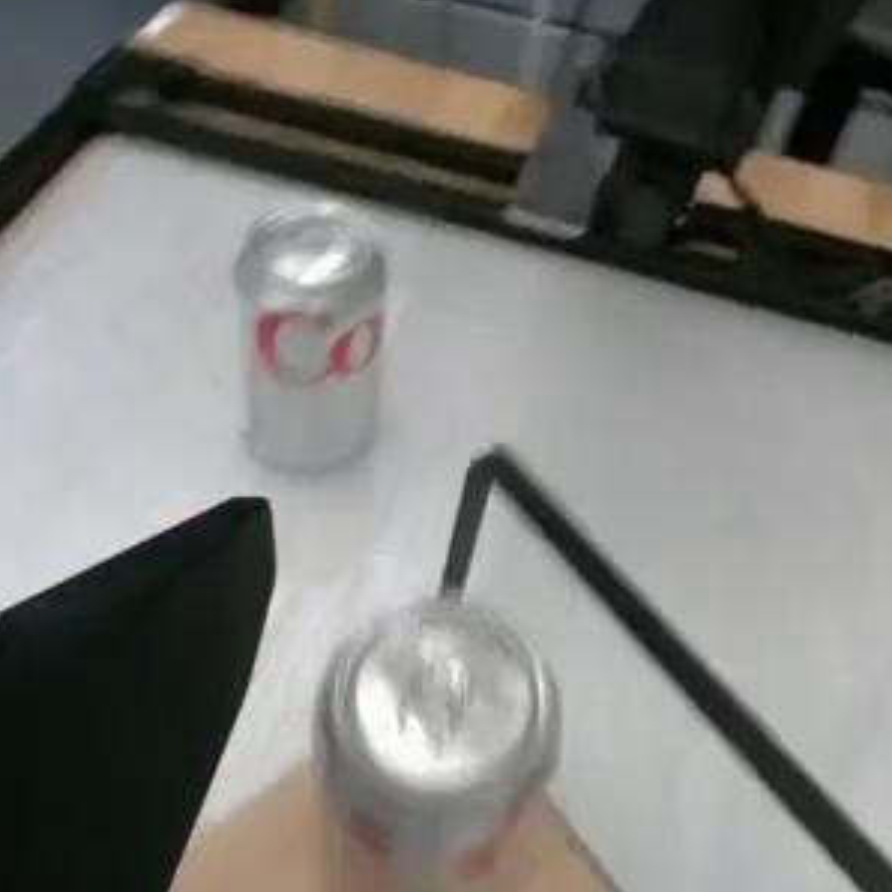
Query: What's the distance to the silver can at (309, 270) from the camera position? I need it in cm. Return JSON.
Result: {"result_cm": 40.1}
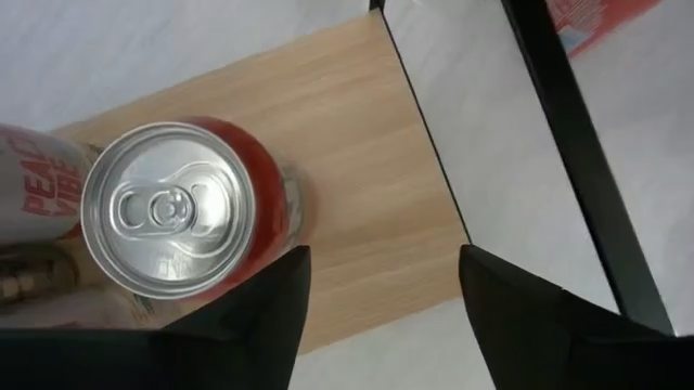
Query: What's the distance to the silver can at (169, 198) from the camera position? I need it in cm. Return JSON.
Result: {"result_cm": 10.8}
